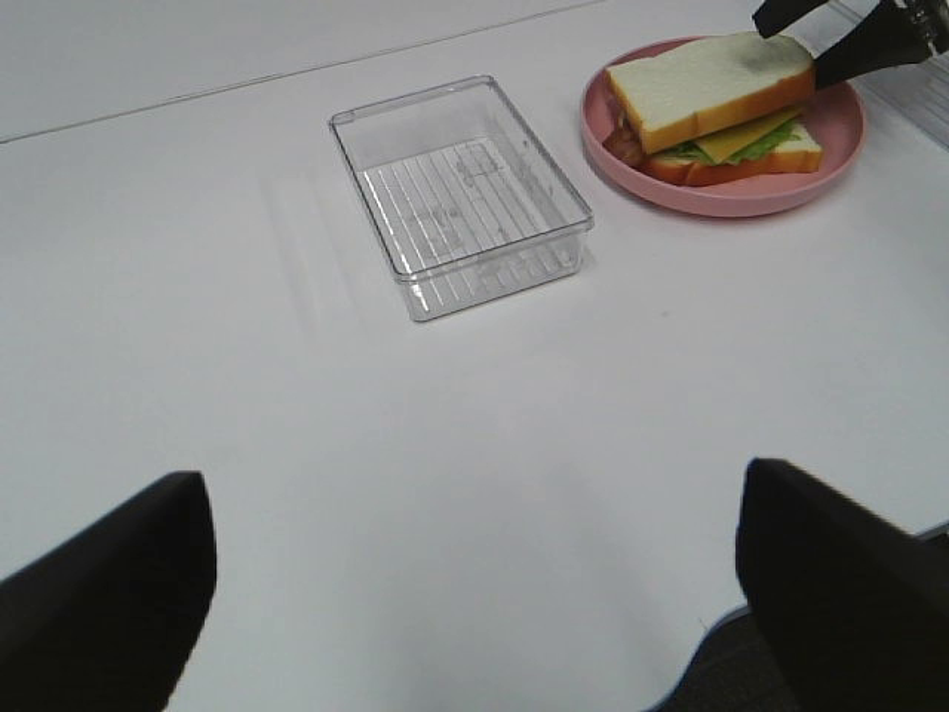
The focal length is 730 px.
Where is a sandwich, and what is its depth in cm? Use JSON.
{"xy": [713, 107], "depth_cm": 51.7}
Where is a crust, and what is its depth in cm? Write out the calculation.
Pixel: (673, 171)
Endpoints: (647, 174), (819, 164)
Size in the image = sqrt((819 - 647)^2 + (174 - 164)^2) = 172 px
True size: about 12.3 cm
Depth = focal length * true size / size in the image = 730 * 12.3 / 172 = 52.2 cm
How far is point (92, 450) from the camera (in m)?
0.42
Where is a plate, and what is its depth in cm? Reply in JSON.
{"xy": [835, 119], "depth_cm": 56.2}
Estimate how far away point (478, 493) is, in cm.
39.3
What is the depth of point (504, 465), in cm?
40.3
